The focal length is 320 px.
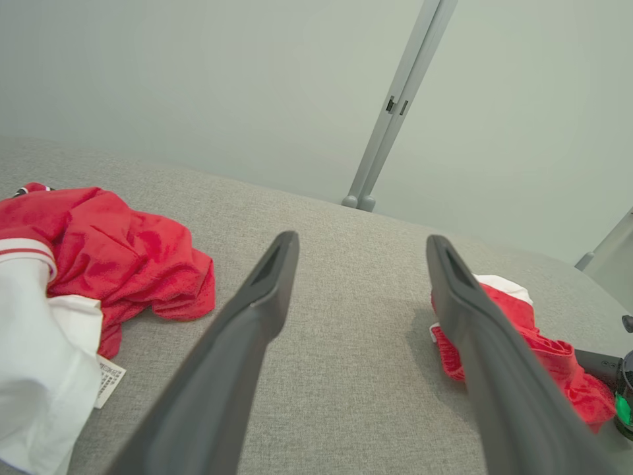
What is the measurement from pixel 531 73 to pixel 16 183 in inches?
34.72

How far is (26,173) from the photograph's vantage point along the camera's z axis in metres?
0.330

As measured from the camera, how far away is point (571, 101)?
27.14 inches

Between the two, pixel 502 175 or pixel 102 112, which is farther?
pixel 502 175

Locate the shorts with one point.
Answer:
[548, 353]

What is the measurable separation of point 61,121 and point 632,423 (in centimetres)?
90.7

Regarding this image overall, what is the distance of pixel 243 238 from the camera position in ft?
1.092

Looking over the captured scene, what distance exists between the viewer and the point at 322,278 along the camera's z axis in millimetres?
318

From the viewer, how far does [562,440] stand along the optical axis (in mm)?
46

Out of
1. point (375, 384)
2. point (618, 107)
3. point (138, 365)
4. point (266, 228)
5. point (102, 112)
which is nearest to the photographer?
point (138, 365)

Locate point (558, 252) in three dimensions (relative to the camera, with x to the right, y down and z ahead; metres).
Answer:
(0.798, 0.050, 0.978)

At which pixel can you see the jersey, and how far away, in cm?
(115,251), 21.5 cm

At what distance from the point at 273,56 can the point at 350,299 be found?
50.0 cm

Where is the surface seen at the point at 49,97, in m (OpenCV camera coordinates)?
(-0.483, -0.254, 0.602)

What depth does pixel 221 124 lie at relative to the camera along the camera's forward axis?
656 millimetres

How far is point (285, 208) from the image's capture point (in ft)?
1.351

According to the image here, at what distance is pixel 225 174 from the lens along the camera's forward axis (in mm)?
718

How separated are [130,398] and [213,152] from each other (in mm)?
570

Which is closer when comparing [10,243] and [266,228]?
[10,243]
